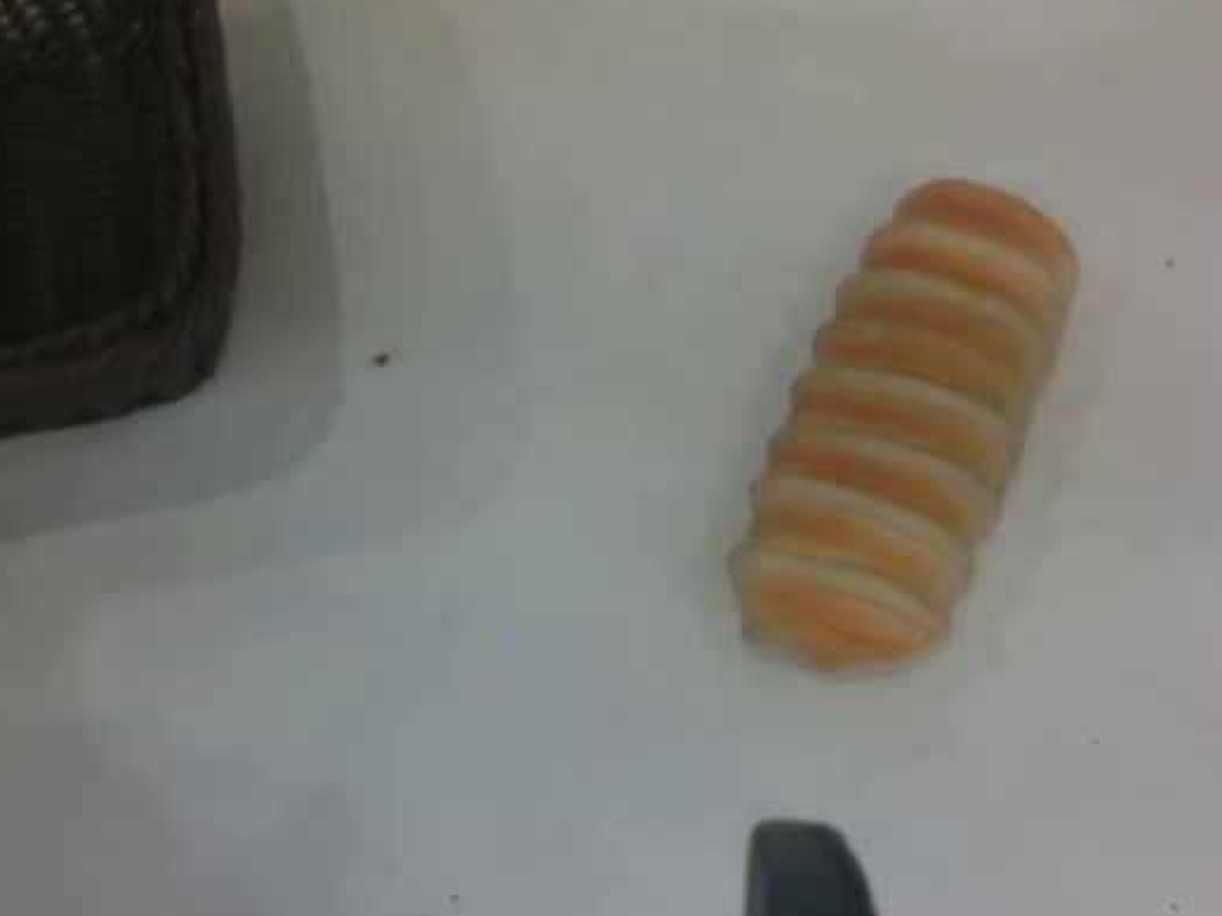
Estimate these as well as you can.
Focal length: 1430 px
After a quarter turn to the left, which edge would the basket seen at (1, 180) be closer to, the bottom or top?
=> bottom
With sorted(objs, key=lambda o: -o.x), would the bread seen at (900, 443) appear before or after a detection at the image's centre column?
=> before
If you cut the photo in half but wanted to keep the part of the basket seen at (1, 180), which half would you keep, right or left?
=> left
